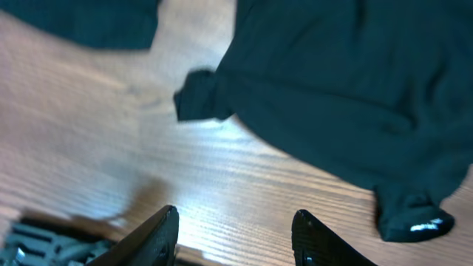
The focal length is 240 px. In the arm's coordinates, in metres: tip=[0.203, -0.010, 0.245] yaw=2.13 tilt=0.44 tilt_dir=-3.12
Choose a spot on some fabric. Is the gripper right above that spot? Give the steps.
Fabric: pixel (342, 77)
Spot straight below the gripper: (194, 142)
Offset right in the image: about 0.231 m
Offset up in the image: about 0.101 m
Image right, in the arm's axes = (cos(yaw), sin(yaw)) = (cos(2.13), sin(2.13)) = (-0.531, 0.848)
Image up, in the arm's axes = (-sin(yaw), cos(yaw)) = (-0.848, -0.531)
Move = offset right * image right + offset up * image up = 0.231 * (-0.531, 0.848) + 0.101 * (-0.848, -0.531) = (-0.208, 0.142) m
New position = tip + move = (0.203, -0.010) + (-0.208, 0.142) = (-0.005, 0.132) m
Distance to move = sqrt((-0.208)^2 + 0.142^2) = 0.252 m
Lined up (within 0.02 m)? 0.252 >= 0.02, so no
